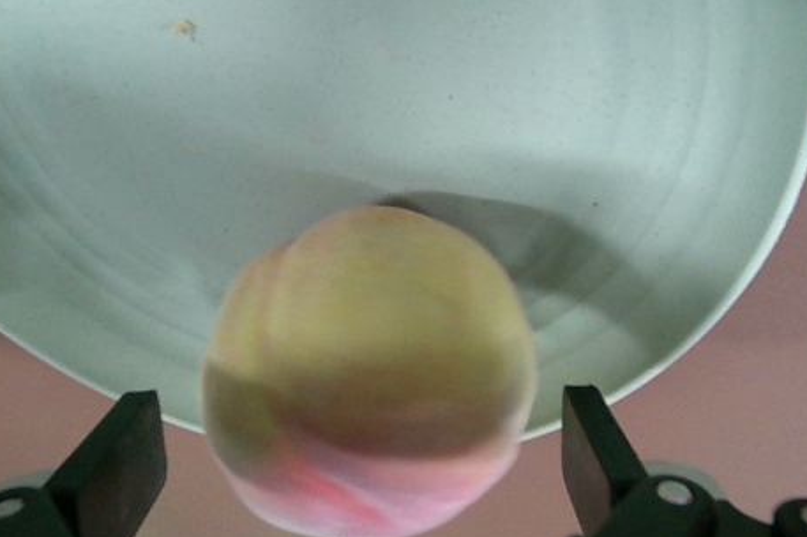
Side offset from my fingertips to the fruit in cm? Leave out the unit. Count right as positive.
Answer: +0.3
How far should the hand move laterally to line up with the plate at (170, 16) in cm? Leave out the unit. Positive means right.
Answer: -4.5
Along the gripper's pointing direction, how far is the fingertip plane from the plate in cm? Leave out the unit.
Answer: 0.7
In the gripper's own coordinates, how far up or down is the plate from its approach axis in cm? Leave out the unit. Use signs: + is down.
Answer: -10.1
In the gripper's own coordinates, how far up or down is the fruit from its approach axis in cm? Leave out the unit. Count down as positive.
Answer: -2.7
